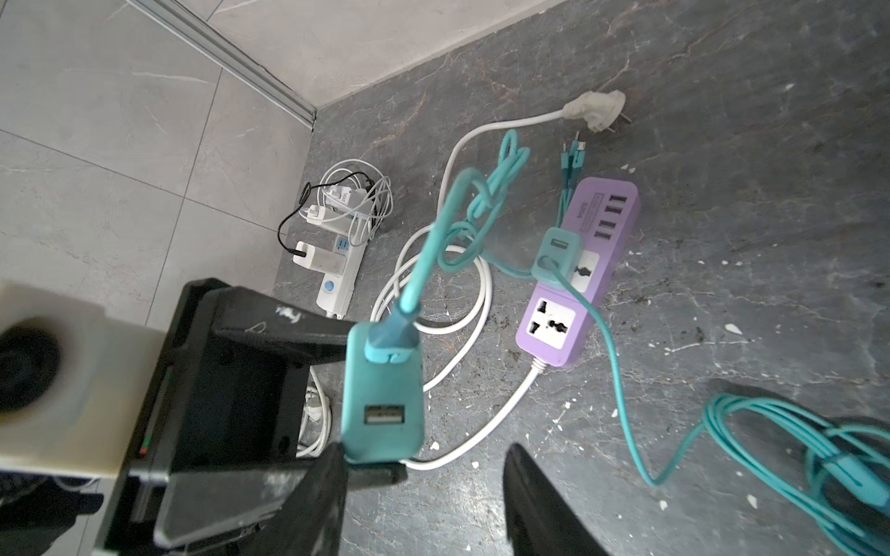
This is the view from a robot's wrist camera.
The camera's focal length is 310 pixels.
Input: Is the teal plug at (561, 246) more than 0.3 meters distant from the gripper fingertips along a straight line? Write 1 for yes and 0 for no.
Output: 0
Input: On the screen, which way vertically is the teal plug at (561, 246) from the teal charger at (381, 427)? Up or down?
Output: up
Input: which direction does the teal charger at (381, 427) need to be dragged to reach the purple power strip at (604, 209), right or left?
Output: right
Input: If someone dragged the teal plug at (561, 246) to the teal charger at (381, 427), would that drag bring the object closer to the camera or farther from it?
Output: closer
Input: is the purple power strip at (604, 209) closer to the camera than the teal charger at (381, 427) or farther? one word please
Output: farther
